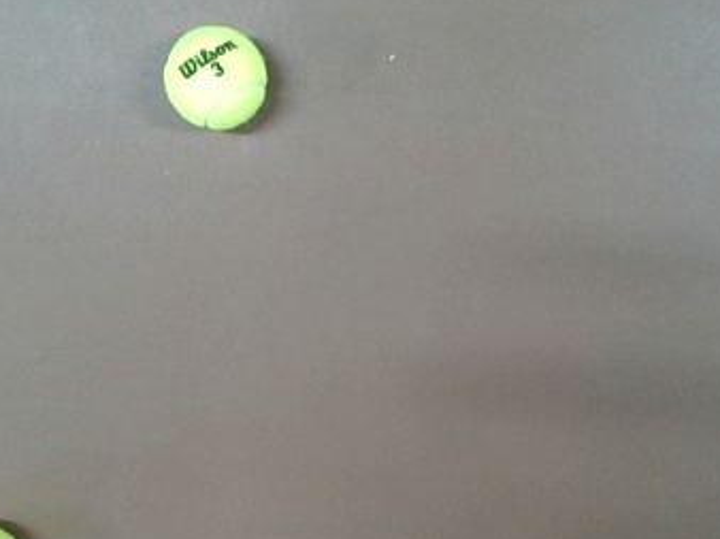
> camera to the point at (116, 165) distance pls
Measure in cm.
~61.3 centimetres
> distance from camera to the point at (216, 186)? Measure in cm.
~61.5 centimetres
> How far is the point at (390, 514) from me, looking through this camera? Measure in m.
~0.656 metres
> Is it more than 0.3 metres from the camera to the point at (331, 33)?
yes
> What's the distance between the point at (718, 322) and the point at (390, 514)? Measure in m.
~0.294 metres
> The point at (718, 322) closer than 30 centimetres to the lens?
no
